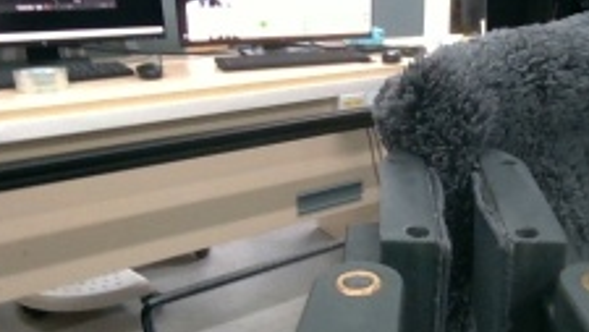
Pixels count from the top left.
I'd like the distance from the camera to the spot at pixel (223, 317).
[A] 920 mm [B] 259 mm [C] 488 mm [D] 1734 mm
[D]
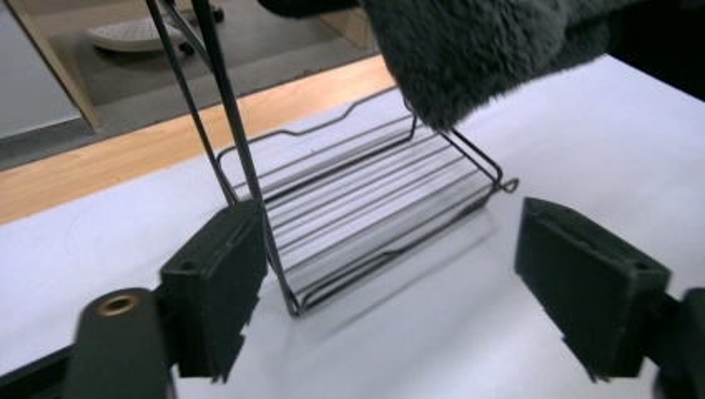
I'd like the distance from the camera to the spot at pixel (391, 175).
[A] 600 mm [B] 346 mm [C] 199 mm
[B]
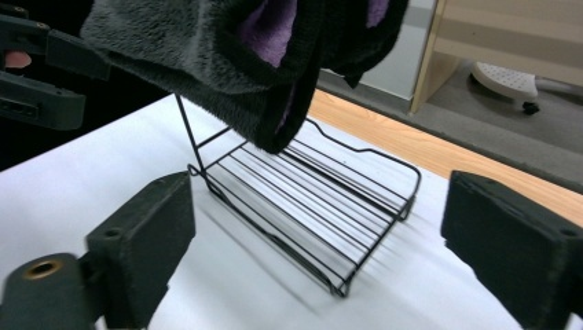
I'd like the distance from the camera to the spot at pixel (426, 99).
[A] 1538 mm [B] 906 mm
[A]
